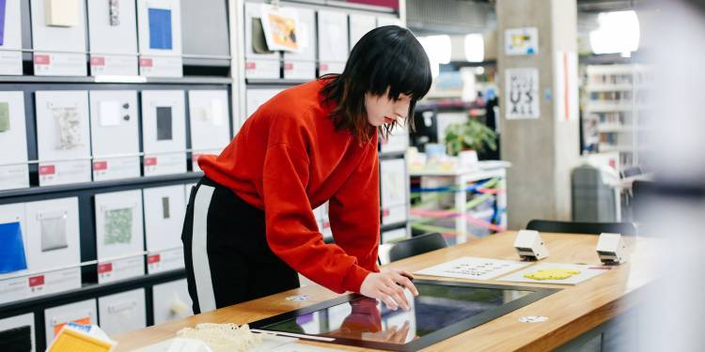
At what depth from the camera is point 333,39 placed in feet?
13.3

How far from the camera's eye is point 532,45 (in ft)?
22.7

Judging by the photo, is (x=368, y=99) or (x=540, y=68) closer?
(x=368, y=99)

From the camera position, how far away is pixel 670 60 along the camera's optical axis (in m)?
2.07

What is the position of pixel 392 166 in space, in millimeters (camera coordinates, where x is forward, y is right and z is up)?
(4422, 215, 51)

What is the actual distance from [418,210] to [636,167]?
201 centimetres

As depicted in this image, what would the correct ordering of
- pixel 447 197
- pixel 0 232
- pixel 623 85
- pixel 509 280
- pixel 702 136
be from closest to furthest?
pixel 702 136
pixel 509 280
pixel 0 232
pixel 447 197
pixel 623 85

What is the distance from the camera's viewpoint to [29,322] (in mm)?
2918

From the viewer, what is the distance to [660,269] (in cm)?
242

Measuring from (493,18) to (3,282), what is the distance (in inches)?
497

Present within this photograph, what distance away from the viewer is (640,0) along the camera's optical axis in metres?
13.8

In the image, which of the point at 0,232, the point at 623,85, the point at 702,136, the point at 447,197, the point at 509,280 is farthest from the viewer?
the point at 623,85

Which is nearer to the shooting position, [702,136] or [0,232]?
[702,136]

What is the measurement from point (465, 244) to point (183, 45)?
4.61ft

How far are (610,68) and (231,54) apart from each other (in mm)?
10665

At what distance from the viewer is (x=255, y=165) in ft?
7.06

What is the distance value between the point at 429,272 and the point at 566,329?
0.73 metres

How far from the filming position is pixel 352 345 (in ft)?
5.57

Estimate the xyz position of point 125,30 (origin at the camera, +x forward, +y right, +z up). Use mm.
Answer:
(3152, -872, 560)

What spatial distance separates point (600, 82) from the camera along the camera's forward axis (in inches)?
525

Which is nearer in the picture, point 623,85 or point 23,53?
point 23,53

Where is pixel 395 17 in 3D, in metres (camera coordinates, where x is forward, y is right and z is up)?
(4.47, 0.23, 0.87)

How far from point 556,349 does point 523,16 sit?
5.55 meters
